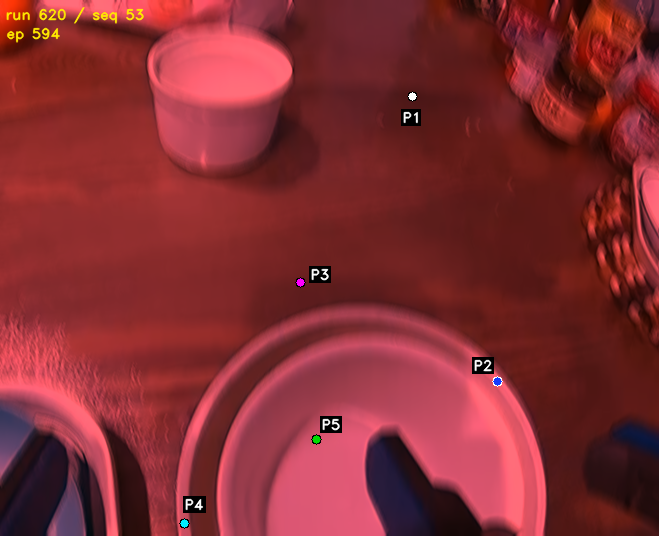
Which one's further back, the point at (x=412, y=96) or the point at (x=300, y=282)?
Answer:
point at (x=412, y=96)
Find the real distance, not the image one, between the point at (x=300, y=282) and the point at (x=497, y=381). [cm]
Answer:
12.0
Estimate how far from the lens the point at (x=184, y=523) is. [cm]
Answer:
12.9
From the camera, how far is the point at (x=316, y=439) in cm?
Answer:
20.2
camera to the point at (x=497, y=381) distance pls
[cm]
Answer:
19.0
